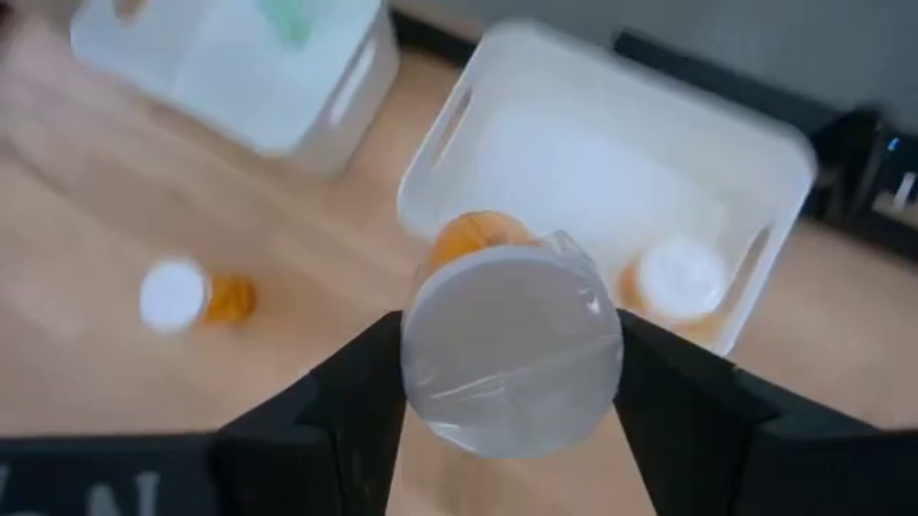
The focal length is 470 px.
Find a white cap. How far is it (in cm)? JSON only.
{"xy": [174, 288], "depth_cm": 28.3}
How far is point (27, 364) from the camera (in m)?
0.367
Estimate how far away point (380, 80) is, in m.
0.338
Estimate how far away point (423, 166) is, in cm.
28.0
